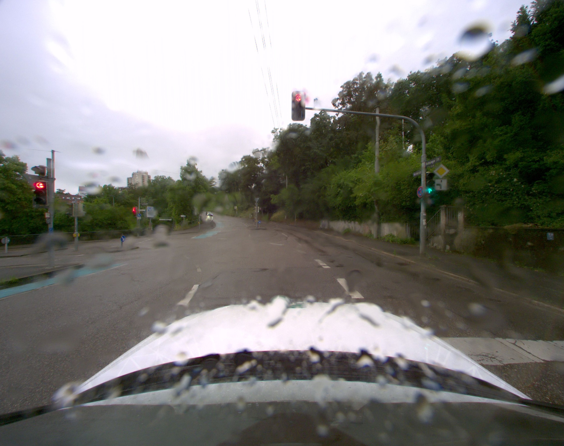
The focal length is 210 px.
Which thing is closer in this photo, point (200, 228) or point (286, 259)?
point (286, 259)

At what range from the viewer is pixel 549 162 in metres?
5.86

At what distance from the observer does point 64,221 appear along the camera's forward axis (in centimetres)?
2172

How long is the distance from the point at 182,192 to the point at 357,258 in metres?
32.3

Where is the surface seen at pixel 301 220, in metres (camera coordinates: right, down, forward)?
(2.67, -0.26, 36.66)

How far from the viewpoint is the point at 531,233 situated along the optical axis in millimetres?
6138

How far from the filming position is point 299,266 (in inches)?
281

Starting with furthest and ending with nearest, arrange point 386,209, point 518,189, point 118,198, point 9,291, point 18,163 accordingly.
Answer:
point 118,198, point 18,163, point 386,209, point 518,189, point 9,291

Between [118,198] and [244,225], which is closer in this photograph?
[244,225]

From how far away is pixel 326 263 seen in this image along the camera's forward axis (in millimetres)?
7624

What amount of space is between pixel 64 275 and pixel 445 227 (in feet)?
47.9

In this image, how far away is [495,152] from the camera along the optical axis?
24.3 feet

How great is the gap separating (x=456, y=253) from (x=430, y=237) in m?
1.60

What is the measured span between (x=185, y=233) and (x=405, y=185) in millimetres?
24024

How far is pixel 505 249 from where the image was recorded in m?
6.81

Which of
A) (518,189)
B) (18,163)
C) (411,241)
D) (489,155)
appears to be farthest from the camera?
(18,163)

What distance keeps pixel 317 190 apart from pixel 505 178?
18.7 metres

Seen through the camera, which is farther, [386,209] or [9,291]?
[386,209]

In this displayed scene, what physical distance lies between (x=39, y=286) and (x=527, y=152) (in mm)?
14938

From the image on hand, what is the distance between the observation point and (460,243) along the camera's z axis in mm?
8541

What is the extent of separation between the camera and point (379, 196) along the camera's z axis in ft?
45.9

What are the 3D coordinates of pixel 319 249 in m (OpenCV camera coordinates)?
(1.81, 1.45, 11.27)

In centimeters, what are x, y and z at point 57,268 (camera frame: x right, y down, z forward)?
(-828, 166, 765)
